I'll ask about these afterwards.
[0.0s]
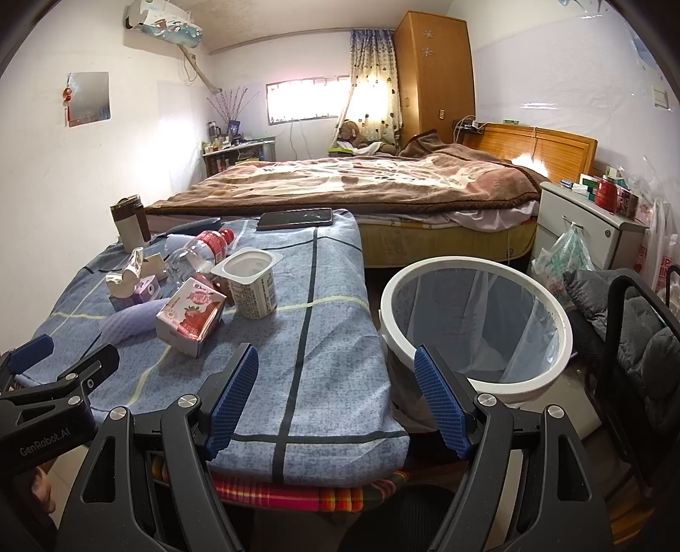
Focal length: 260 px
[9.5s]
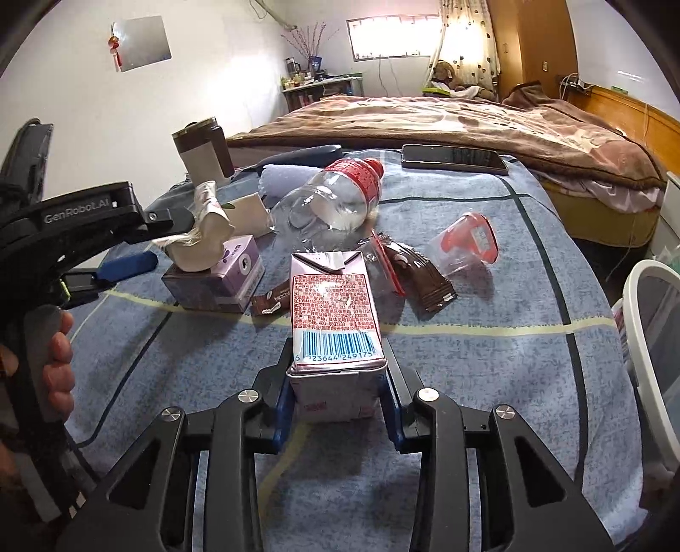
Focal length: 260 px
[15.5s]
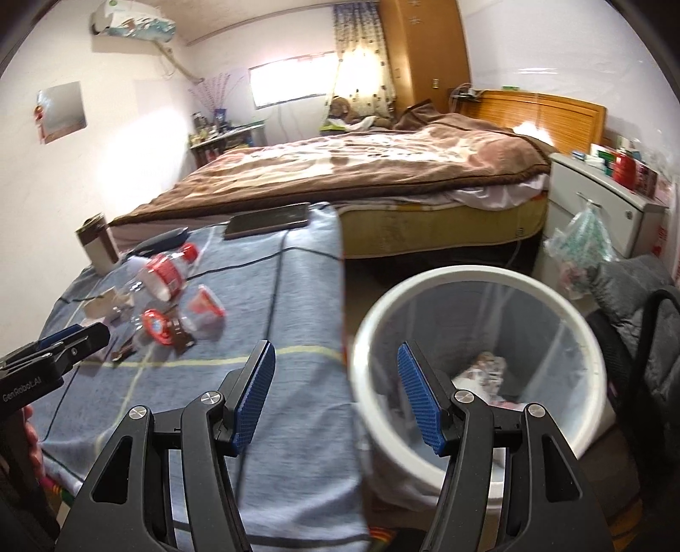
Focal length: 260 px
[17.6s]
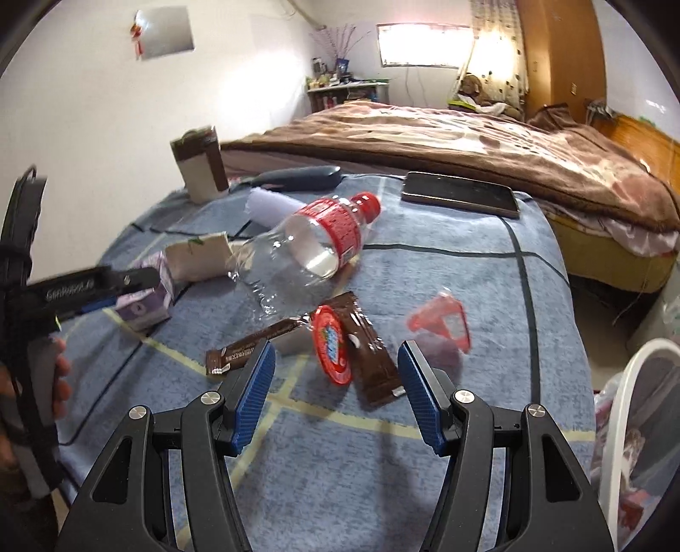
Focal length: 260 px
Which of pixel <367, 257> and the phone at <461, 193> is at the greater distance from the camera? The phone at <461, 193>
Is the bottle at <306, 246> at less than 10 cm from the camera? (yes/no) No
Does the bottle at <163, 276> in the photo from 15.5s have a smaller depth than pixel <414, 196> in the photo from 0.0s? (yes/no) Yes
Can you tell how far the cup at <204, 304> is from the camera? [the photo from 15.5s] 25.6 cm
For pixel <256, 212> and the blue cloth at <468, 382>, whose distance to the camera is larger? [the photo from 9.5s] Pixel <256, 212>
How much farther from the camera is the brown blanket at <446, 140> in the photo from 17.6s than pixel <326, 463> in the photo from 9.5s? 66.2 cm
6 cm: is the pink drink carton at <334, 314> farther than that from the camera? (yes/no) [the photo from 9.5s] Yes
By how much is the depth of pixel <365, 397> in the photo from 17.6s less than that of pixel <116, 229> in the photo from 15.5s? 57.4 cm
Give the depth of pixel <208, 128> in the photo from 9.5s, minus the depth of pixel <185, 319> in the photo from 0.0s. 11.7 cm
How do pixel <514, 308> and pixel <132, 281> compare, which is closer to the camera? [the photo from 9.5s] Pixel <514, 308>
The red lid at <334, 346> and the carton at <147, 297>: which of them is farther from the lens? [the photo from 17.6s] The carton
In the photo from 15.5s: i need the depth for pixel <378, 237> 78.9 cm
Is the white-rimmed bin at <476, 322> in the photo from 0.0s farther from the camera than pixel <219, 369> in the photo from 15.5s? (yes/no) Yes
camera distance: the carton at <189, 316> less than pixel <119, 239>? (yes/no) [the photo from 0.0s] Yes
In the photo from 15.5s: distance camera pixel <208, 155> 229.9 cm
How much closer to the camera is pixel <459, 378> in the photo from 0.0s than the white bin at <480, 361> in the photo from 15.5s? 18.8 cm
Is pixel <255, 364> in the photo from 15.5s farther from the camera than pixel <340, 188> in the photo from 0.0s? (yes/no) No
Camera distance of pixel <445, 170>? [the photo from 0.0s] 136.2 cm
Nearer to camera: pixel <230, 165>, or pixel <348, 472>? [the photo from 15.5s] Pixel <348, 472>
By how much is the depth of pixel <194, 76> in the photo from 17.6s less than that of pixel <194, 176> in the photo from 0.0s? 116.4 cm
